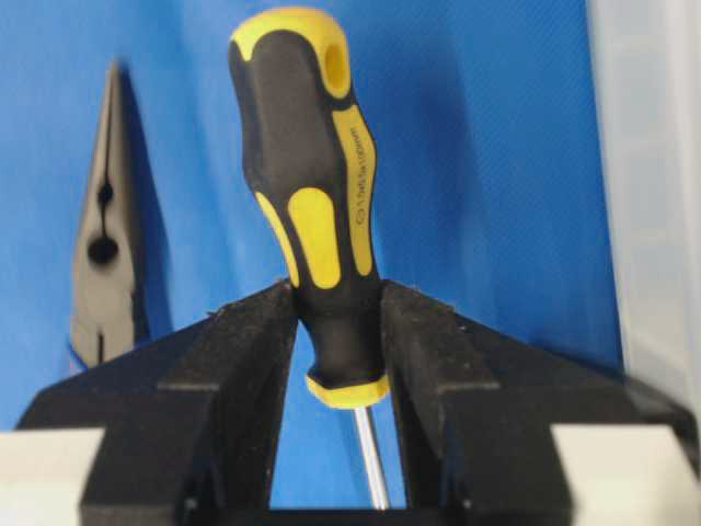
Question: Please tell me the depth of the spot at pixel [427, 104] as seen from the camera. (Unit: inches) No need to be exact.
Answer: It's roughly 7 in from the lens.

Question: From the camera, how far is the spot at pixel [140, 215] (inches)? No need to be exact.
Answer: 8 in from the camera.

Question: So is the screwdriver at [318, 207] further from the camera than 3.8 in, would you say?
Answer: Yes

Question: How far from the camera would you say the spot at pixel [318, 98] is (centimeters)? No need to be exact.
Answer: It's 13 cm away.

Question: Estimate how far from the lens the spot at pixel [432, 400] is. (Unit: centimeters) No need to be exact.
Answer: Approximately 10 cm.

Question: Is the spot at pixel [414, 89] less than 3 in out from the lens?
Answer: No

